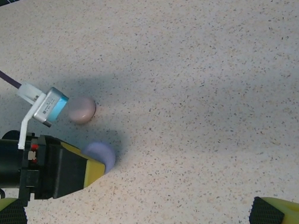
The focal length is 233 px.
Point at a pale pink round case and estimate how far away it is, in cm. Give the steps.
Location: (82, 109)
Opposite edges: (82, 97), (82, 124)
Size in pixels = 124 − 97 = 27 px
Real size ≈ 4.7 cm
Distance = focal length × real size ÷ size in pixels = 233 × 4.7 ÷ 27 = 40.6 cm
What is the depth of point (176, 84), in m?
0.365
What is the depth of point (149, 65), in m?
0.398
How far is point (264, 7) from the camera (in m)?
0.365
